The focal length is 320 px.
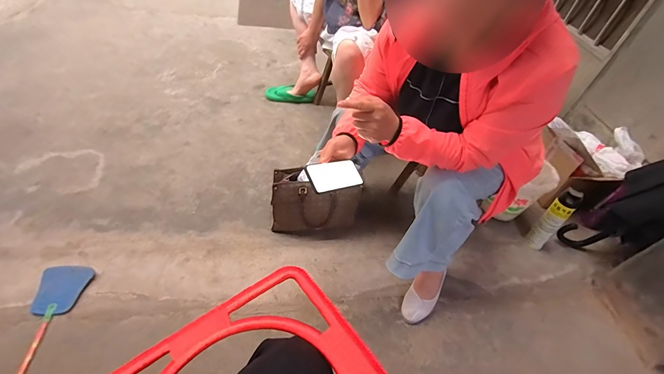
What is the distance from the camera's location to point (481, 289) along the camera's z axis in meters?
1.03

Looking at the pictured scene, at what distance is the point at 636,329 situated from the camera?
94.8 centimetres

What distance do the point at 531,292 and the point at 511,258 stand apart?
13.5cm

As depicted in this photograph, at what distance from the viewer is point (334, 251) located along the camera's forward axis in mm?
1113

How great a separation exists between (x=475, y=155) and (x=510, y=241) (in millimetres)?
703

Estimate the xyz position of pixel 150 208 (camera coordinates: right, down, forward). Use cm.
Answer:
(-66.3, 8.0, 116.7)

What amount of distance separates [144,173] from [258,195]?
0.48 meters

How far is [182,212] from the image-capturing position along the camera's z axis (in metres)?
1.18

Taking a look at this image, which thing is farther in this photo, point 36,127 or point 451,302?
point 36,127

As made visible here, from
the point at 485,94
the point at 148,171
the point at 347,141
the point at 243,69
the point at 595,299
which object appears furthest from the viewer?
the point at 243,69

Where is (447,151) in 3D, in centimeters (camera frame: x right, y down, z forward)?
(24.6, -7.5, 67.8)

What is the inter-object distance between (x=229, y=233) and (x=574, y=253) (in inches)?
49.51

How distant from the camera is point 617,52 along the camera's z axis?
127.2cm

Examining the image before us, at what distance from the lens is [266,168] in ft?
4.49

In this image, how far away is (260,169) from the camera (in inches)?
53.38

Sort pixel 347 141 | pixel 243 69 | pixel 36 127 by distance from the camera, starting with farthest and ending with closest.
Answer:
pixel 243 69 > pixel 36 127 > pixel 347 141

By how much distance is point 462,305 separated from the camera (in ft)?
3.27

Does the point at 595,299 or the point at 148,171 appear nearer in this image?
the point at 595,299

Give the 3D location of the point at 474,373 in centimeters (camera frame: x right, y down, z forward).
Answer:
(38.0, 49.7, 85.1)

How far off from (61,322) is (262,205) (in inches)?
25.95

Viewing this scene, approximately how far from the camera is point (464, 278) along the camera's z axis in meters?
1.05

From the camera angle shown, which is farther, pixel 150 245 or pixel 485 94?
pixel 150 245

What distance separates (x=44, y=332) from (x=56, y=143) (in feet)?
2.95
